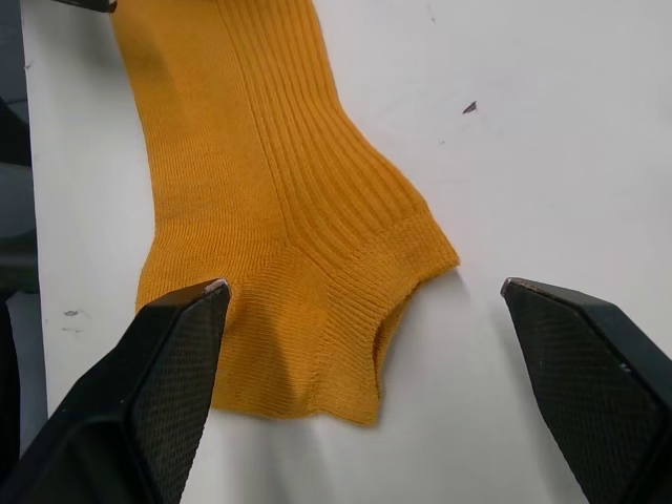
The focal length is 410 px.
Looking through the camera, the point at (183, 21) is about 161 mm away.
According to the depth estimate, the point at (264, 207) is 133 mm from the camera.
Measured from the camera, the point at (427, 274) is 121 mm away.
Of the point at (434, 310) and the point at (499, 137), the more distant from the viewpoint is the point at (499, 137).
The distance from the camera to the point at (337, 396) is 113 mm.
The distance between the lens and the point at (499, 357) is 119 mm.
